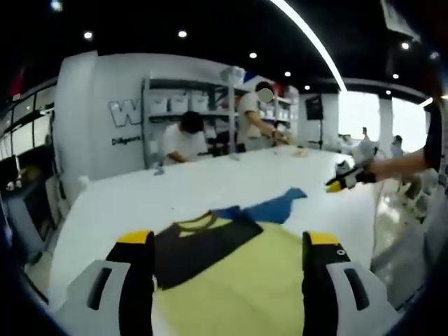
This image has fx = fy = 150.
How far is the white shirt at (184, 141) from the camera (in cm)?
151.4
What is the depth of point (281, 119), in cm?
377.0
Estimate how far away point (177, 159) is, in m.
1.340
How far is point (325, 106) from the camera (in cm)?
427.3
